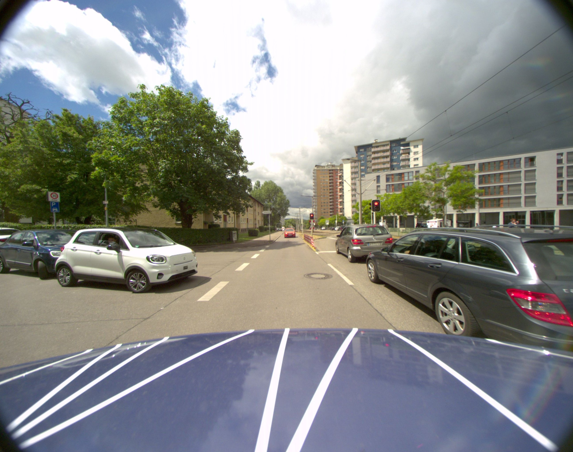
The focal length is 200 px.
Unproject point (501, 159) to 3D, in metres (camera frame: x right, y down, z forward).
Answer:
(47.74, -15.43, 44.95)

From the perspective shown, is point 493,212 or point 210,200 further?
point 493,212

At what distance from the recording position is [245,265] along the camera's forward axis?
8.77m

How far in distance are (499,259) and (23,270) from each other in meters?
11.5

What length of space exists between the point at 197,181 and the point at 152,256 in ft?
34.2

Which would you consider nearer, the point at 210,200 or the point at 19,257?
the point at 19,257

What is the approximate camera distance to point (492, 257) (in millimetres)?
2316

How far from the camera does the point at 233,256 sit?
11630 mm

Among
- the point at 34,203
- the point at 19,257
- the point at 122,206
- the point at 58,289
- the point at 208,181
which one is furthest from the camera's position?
the point at 122,206

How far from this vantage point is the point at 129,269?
15.3 ft

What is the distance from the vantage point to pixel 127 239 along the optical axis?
19.5 ft

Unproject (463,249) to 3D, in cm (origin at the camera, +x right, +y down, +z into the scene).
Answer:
(228, 27, 262)

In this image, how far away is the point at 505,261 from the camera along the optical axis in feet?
6.92

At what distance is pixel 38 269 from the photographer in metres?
6.07

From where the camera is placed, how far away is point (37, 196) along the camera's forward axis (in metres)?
14.1

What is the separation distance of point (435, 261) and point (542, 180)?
64678 millimetres

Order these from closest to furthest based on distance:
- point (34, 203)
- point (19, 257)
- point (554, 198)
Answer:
point (19, 257) → point (34, 203) → point (554, 198)

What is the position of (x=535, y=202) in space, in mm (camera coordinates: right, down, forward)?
(52687, -5520, 42704)

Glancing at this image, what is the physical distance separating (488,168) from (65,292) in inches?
2666

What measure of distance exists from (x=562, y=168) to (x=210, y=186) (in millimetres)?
67375

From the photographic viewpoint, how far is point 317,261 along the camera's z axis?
936 centimetres

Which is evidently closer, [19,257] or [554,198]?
[19,257]

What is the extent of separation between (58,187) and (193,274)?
60.2ft
